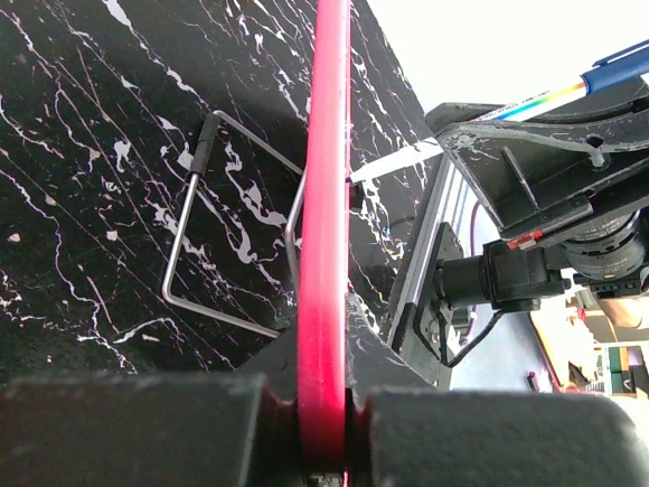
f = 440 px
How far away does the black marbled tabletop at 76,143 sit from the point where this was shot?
0.252 metres
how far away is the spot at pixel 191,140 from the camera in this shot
0.317 metres
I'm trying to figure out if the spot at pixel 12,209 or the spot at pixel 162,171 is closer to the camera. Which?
The spot at pixel 12,209
